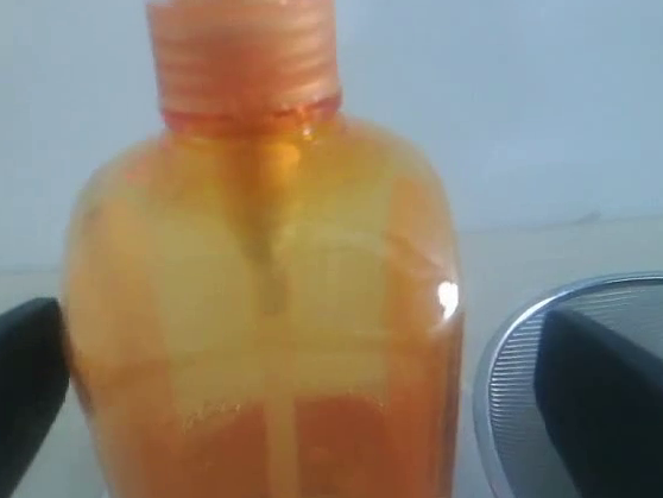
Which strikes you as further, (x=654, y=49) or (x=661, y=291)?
(x=654, y=49)

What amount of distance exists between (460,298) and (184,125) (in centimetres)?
25.4

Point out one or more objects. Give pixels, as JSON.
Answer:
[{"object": "bottle", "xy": [271, 306]}]

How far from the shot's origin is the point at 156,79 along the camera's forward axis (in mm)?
405

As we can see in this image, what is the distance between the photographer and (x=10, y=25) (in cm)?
37.0

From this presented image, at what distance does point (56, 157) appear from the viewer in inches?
16.80

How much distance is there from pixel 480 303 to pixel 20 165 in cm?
35.0

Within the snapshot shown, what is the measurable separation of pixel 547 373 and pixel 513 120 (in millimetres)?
371

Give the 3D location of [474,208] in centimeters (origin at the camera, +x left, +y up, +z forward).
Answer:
(-12.1, 3.5, 49.9)

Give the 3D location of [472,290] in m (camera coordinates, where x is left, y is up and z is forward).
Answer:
(-0.103, -0.030, 0.436)

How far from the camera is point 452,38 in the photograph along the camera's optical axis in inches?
16.38

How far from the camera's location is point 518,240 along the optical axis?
0.494 metres

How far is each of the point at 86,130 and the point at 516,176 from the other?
339 mm

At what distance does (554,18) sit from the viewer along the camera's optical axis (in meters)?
0.414

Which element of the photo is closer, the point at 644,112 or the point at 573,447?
the point at 573,447

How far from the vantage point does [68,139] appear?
0.420 meters

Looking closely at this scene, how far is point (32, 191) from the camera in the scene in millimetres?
440
